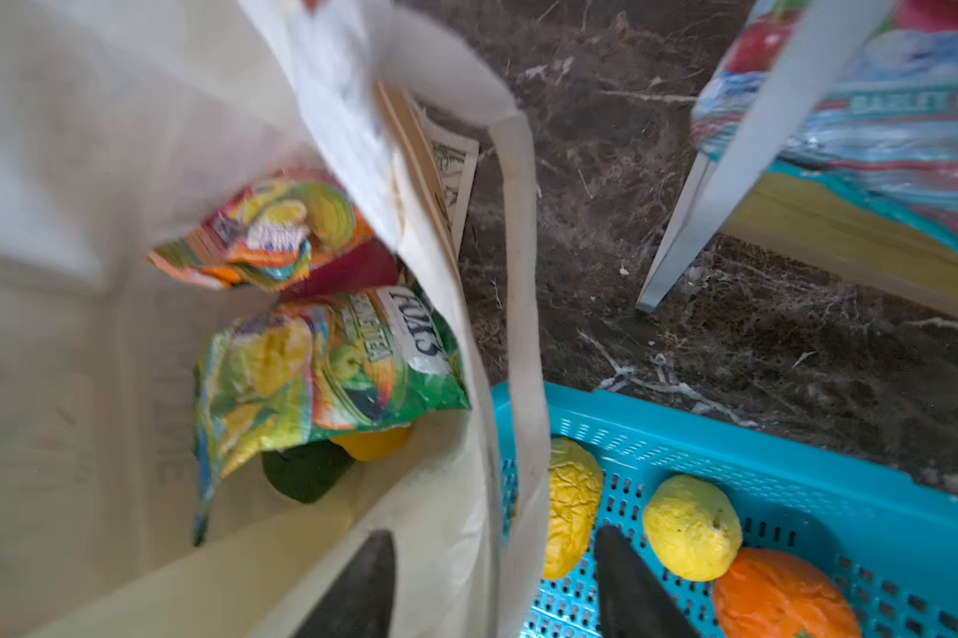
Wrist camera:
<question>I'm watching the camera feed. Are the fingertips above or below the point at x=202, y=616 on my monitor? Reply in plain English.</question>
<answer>The fingertips appear above the point at x=202, y=616 in the shot.</answer>
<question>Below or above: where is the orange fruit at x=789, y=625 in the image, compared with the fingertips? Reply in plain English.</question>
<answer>The orange fruit at x=789, y=625 appears below the fingertips in the image.</answer>
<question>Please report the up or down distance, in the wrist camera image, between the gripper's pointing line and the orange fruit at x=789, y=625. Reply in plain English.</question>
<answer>On the wrist cam picture, the orange fruit at x=789, y=625 is away from where the fingers aim, vertically, by 14.0 centimeters down.</answer>
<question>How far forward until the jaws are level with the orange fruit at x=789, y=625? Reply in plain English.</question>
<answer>Depth-wise, along the approach, the orange fruit at x=789, y=625 lies in front of the fingers by 5.5 centimeters.</answer>
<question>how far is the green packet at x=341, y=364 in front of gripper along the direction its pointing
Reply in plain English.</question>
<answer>In the pointing direction, the distance still to close between the jaws and the green packet at x=341, y=364 is 10.1 centimeters.</answer>
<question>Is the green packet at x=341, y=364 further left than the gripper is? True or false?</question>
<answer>true</answer>
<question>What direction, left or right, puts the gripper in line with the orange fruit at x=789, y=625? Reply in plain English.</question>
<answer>With respect to the fingers, the orange fruit at x=789, y=625 is located on the right.</answer>
